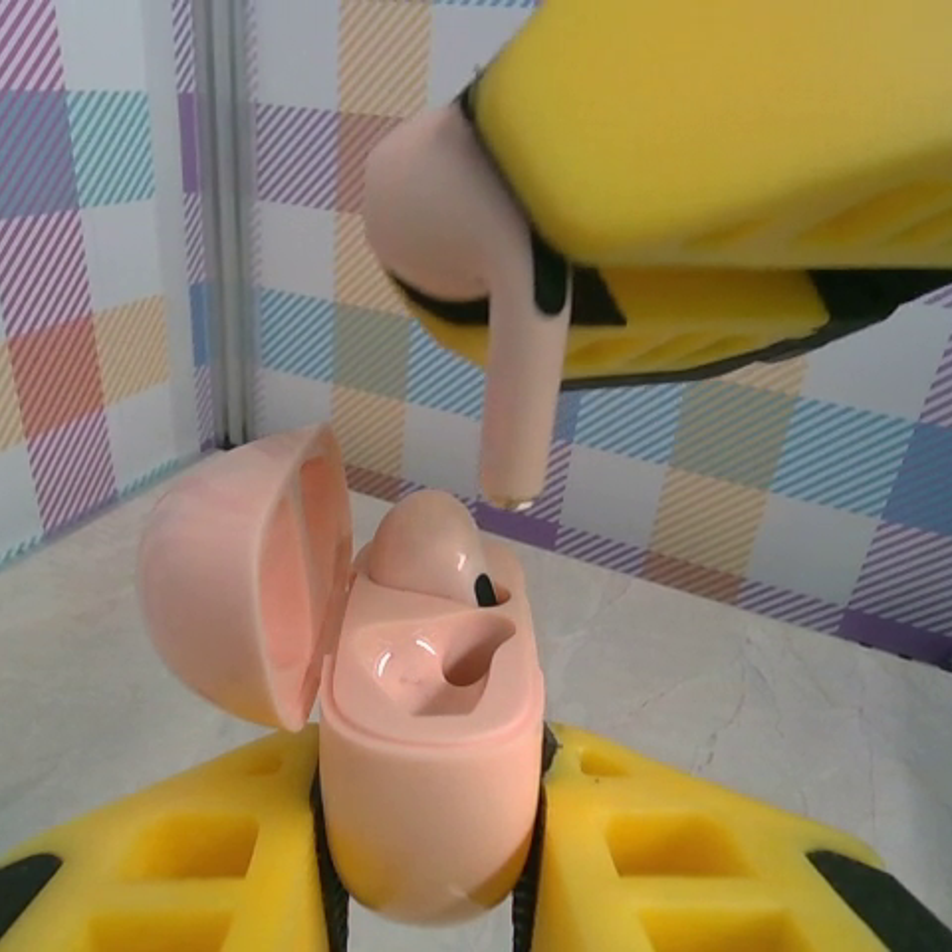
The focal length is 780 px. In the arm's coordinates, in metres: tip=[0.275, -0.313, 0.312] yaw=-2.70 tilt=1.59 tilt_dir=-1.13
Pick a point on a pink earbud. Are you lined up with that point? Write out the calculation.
Pink earbud: at (518, 367)
Spot straight below the gripper: (431, 773)
Offset right in the picture ≈ 0.004 m
Offset up in the picture ≈ -0.008 m, ignoring height (the point only appears above the landing spot because of the viewpoint)
Picture right, in the arm's axes = (cos(yaw), sin(yaw)) = (cos(-2.70), sin(-2.70)) = (-0.904, -0.427)
Picture up, in the arm's axes = (-sin(yaw), cos(yaw)) = (0.427, -0.904)
Move = offset right × picture right + offset up × picture up = 0.004 × (-0.904, -0.427) + (-0.008) × (0.427, -0.904) = (-0.007, 0.006) m
Goal = tip + move = (0.275, -0.313) + (-0.007, 0.006) = (0.268, -0.307) m
Length of the move = √((-0.007)² + 0.006²) = 0.009 m
Lined up (within 0.02 m)? 0.009 < 0.02, so yes
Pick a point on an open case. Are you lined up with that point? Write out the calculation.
Open case: at (427, 754)
Spot straight below the gripper: (431, 773)
Offset right in the picture ≈ -0.002 m
Offset up in the picture ≈ -0.020 m, ignoring height (the point only appears above the landing spot because of the viewpoint)
Picture right, in the arm's axes = (cos(yaw), sin(yaw)) = (cos(-2.70), sin(-2.70)) = (-0.904, -0.427)
Picture up, in the arm's axes = (-sin(yaw), cos(yaw)) = (0.427, -0.904)
Move = offset right × picture right + offset up × picture up = -0.002 × (-0.904, -0.427) + (-0.020) × (0.427, -0.904) = (-0.007, 0.019) m
Goal = tip + move = (0.275, -0.313) + (-0.007, 0.019) = (0.268, -0.294) m
Length of the move = √((-0.007)² + 0.019²) = 0.02025 m
Lined up (within 0.02 m)? 0.02025 ≥ 0.02, so no
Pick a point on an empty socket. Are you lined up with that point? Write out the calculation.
Empty socket: at (467, 665)
Spot straight below the gripper: (431, 773)
Offset right in the picture ≈ 0.003 m
Offset up in the picture ≈ -0.004 m
Picture right, in the arm's axes = (cos(yaw), sin(yaw)) = (cos(-2.70), sin(-2.70)) = (-0.904, -0.427)
Picture up, in the arm's axes = (-sin(yaw), cos(yaw)) = (0.427, -0.904)
Move = offset right × picture right + offset up × picture up = 0.003 × (-0.904, -0.427) + (-0.004) × (0.427, -0.904) = (-0.004, 0.002) m
Goal = tip + move = (0.275, -0.313) + (-0.004, 0.002) = (0.271, -0.311) m
Length of the move = √((-0.004)² + 0.002²) = 0.004 m
Lined up (within 0.02 m)? 0.004 < 0.02, so yes
